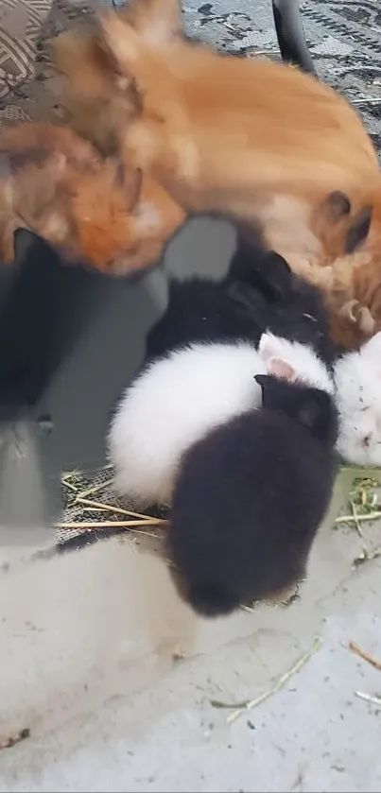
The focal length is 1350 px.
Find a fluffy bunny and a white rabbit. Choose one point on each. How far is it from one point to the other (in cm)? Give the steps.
Fluffy bunny: pixel (253, 500), depth ≈ 72.6 cm
White rabbit: pixel (195, 405), depth ≈ 79.2 cm
Difference across the image ≈ 5.9 cm
Depth difference = 79.2 − 72.6 = 6.6 cm
Straight-line distance = √(difference across the image² + depth difference²) = √(5.9² + 6.6²) = 8.9 cm
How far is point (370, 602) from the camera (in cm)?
78.1
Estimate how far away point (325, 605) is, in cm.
77.7
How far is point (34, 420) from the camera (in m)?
0.829
